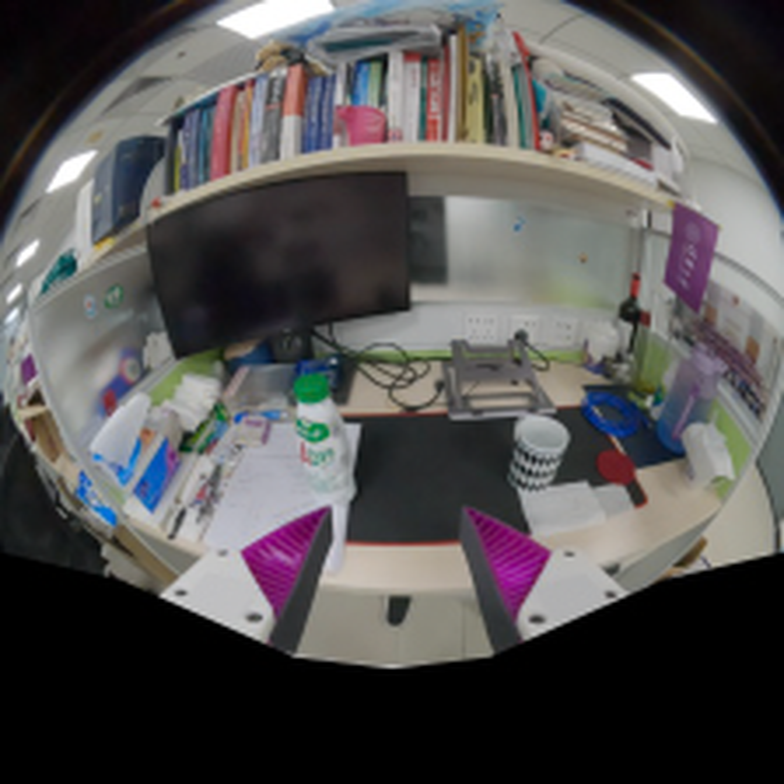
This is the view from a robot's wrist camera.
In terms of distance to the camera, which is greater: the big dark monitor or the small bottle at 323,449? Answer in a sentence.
The big dark monitor is deeper.
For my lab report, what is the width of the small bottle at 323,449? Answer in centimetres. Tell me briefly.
5.1cm, roughly.
